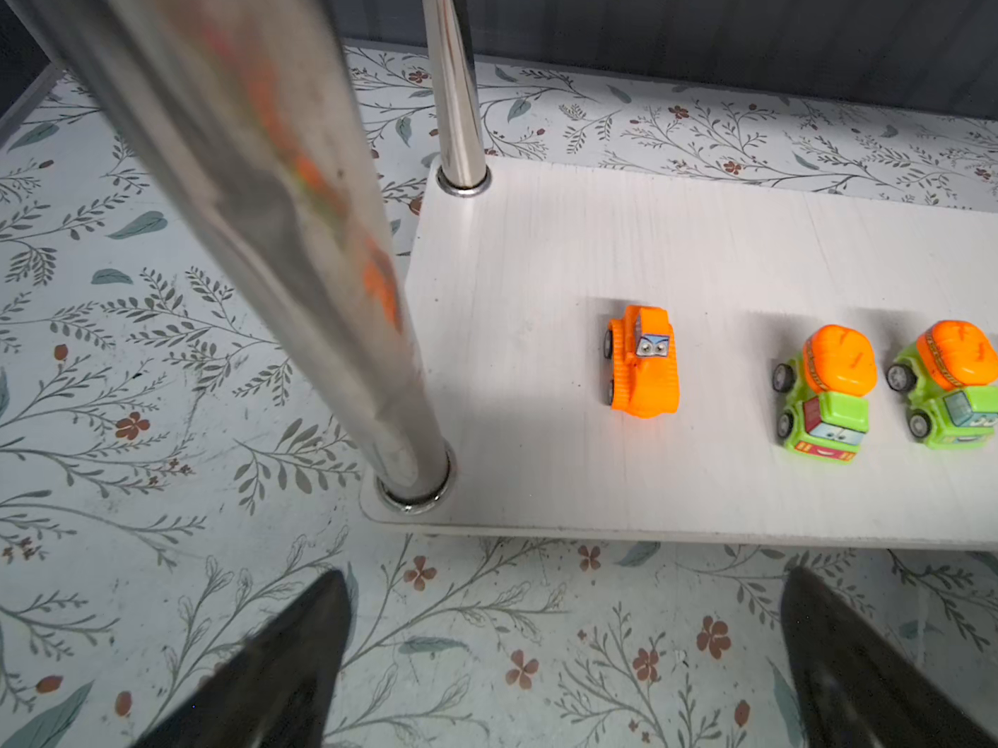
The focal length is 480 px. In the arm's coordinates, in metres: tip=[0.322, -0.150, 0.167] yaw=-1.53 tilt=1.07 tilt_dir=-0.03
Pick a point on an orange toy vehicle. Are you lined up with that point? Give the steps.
Orange toy vehicle: pixel (637, 343)
Where the gripper would land if lowered vertically: (520, 643)
Error right in the picture ≈ 0.040 m
Error up in the picture ≈ 0.096 m
Picture right, in the arm's axes = (cos(yaw), sin(yaw)) = (cos(-1.53), sin(-1.53)) = (0.041, -0.999)
Picture up, in the arm's axes = (-sin(yaw), cos(yaw)) = (0.999, 0.041)
Move = error right × picture right + error up × picture up = 0.040 × (0.041, -0.999) + 0.096 × (0.999, 0.041) = (0.098, -0.036) m
Target = tip + move = (0.322, -0.150) + (0.098, -0.036) = (0.420, -0.186) m
Distance to move = √(0.098² + (-0.036)²) = 0.104 m
Lined up (within 0.02 m)? 0.104 ≥ 0.02, so no
